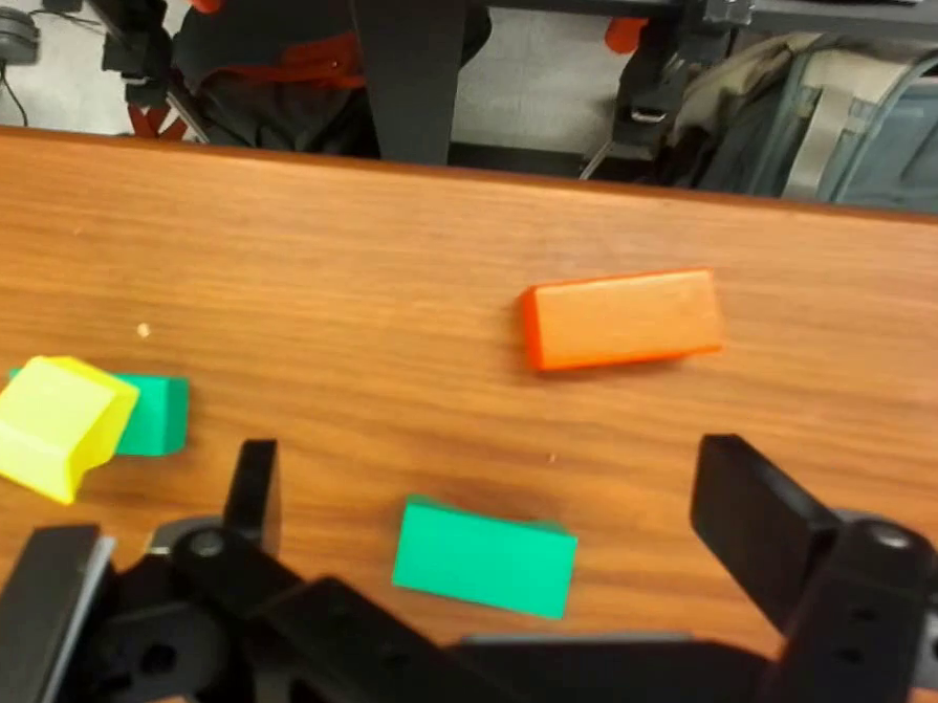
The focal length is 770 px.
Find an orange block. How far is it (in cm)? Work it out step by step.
Pixel: (629, 317)
Endpoints: (526, 329), (718, 310)
Apparent span = √((718 - 526)² + (329 - 310)²) = 193 px
Real span ≈ 6.9 cm
Depth = focal length × real span / apparent span = 770 × 6.9 / 193 = 27.5 cm
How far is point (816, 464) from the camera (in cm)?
29.3
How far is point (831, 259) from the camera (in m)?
0.291
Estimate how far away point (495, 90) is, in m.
1.054
